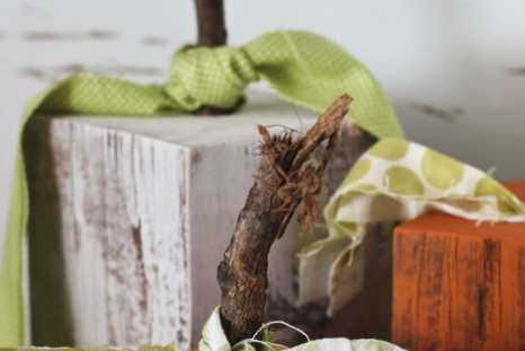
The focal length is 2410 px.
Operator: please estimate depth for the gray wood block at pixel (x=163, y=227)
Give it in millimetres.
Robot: 820 millimetres
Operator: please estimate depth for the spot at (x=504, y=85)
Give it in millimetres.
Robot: 905 millimetres
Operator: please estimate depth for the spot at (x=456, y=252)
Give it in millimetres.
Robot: 775 millimetres
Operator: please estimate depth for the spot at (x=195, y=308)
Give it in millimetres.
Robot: 816 millimetres
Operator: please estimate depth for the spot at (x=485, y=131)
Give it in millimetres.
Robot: 909 millimetres
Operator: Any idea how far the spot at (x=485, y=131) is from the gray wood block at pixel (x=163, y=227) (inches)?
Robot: 5.8 inches
